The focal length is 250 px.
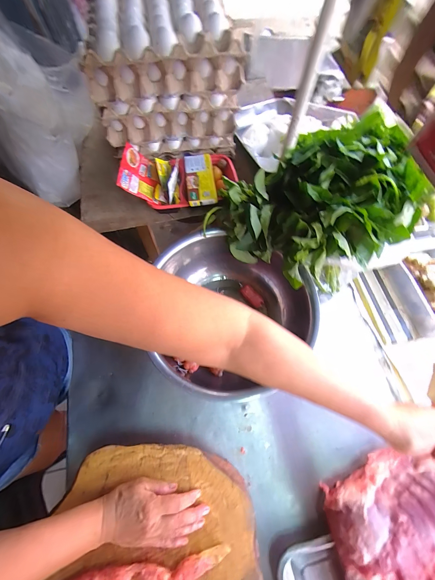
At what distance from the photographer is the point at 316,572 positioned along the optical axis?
1.505ft

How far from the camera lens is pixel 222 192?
0.544 m

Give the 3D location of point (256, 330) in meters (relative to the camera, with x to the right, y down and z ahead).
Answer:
(0.045, 0.048, 0.292)

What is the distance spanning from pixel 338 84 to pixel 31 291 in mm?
1059

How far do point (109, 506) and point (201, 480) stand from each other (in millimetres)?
149

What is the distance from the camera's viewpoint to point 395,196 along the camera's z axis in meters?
0.432

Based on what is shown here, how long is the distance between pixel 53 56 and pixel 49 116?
0.171 metres

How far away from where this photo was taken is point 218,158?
612 mm

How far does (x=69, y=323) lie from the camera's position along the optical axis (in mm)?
194

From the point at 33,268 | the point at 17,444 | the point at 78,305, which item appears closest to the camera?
the point at 33,268

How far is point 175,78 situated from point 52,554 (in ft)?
2.571

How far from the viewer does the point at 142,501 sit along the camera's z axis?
15.27 inches

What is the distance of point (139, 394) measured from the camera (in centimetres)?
57.8

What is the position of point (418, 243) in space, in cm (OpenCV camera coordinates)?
(56.9, -13.1, 70.6)

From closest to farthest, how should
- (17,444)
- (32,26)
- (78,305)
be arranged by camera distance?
(78,305) → (17,444) → (32,26)

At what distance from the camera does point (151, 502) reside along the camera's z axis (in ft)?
1.274

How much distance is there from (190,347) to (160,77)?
20.15 inches

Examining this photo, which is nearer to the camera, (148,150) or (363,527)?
(363,527)

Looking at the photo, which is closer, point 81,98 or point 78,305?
point 78,305

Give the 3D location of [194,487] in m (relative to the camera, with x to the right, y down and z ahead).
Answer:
(-0.040, 0.343, 0.433)

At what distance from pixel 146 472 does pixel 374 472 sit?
426mm

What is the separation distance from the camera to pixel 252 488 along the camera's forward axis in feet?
1.681

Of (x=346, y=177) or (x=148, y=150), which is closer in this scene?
(x=346, y=177)
